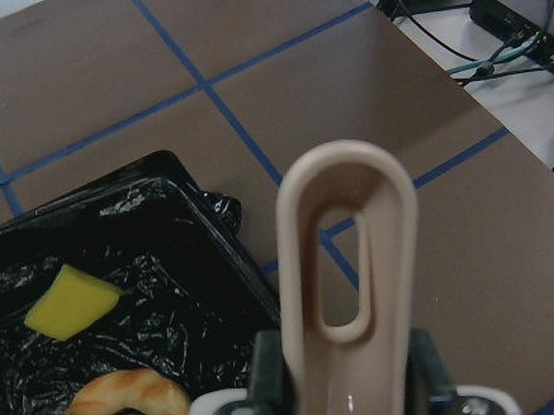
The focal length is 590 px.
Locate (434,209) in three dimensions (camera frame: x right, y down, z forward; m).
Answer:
(0.154, 0.002, 0.574)

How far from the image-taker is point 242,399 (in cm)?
11.6

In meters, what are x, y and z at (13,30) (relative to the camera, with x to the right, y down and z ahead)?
(-0.317, -0.213, 0.728)

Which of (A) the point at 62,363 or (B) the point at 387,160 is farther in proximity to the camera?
(A) the point at 62,363

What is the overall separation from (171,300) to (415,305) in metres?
0.215

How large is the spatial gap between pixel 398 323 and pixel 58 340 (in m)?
0.436

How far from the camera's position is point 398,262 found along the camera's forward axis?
13.2 cm

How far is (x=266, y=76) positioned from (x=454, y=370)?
1.221 feet

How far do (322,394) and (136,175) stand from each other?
1.114 ft

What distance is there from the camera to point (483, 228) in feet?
1.840

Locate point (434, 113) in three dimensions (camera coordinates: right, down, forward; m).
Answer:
(0.169, -0.101, 0.631)

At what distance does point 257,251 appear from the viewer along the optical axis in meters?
0.563

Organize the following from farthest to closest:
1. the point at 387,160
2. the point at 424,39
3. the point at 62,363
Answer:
the point at 424,39, the point at 62,363, the point at 387,160

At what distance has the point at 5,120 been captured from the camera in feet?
2.161

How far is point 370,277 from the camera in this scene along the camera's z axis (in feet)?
0.483

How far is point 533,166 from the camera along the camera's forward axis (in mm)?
592

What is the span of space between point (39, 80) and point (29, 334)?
315 mm

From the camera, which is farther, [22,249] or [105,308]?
[105,308]

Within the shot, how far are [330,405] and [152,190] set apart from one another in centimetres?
33.8

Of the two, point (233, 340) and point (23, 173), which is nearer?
point (233, 340)

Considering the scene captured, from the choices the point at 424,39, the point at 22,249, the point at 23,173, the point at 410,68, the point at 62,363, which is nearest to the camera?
the point at 22,249

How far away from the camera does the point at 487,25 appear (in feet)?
2.544

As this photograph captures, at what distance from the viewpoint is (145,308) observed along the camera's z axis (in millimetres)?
510
